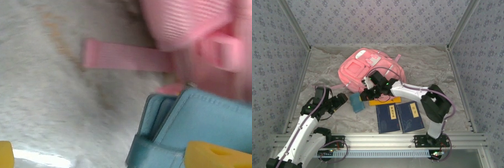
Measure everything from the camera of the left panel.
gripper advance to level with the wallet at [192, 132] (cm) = 3.4
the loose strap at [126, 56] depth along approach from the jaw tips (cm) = 14.4
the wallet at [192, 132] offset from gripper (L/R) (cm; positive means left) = -5.7
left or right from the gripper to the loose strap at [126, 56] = right
